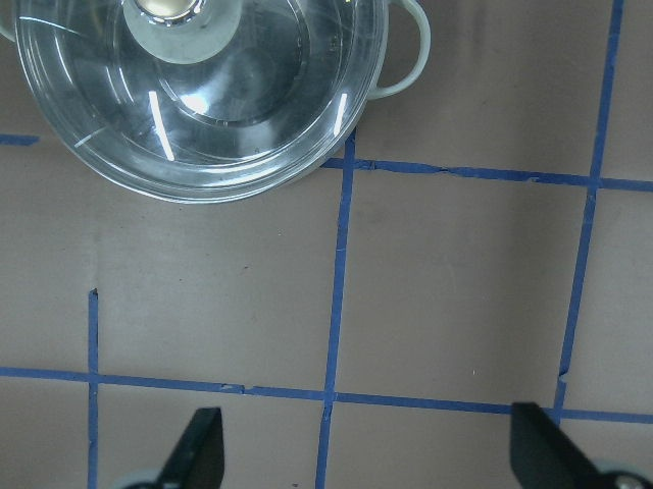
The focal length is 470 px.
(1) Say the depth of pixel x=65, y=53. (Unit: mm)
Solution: The camera is 329 millimetres from pixel x=65, y=53.
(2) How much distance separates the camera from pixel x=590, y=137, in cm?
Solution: That's 44.7 centimetres.
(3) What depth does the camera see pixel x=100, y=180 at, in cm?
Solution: It's roughly 46.2 centimetres from the lens.
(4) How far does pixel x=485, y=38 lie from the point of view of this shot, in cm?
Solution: Its depth is about 43.6 centimetres.
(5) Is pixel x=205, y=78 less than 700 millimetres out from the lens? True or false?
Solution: True.
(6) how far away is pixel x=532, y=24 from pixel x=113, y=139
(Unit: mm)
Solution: The distance is about 374 millimetres.
